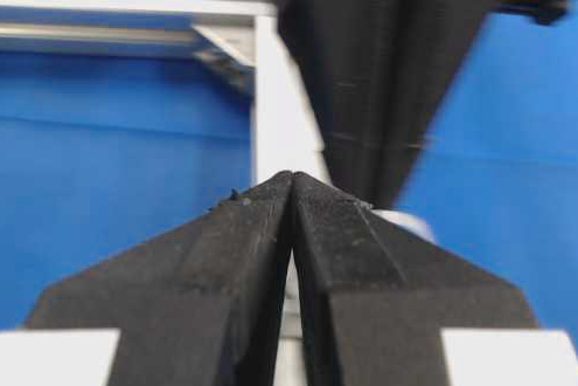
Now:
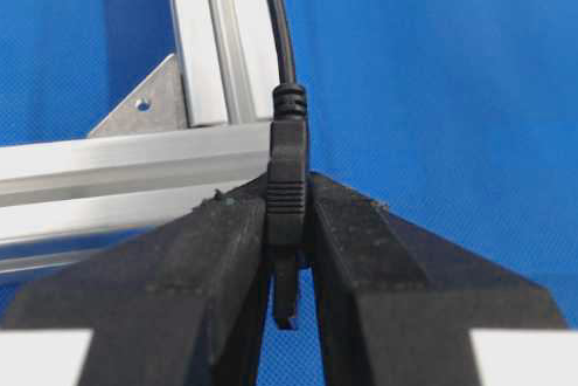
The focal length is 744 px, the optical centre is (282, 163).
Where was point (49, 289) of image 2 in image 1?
on the gripper
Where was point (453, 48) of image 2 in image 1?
out of view
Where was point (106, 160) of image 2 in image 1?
out of view
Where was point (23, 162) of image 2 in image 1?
out of view
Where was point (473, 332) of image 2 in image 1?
on the gripper
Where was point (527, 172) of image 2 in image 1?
out of view
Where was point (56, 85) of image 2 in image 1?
out of view
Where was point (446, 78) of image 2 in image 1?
out of view
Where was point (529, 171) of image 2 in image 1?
out of view
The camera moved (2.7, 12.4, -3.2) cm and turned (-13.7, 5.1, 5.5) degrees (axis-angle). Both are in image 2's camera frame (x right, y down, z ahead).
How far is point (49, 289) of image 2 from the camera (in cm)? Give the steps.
Same point in image 1: it moves with the camera, so can't triangulate
Depth by eye ~ 7.4 cm
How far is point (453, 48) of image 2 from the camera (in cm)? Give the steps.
Same point in image 1: out of view, so can't triangulate
Depth by eye ~ 27.5 cm
